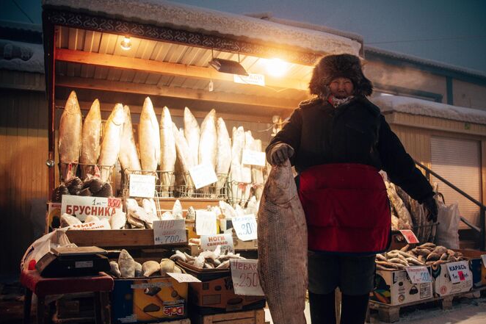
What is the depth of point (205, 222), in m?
4.859
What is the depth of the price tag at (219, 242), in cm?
457.8
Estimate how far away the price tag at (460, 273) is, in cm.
491.8
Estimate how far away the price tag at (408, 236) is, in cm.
548.8
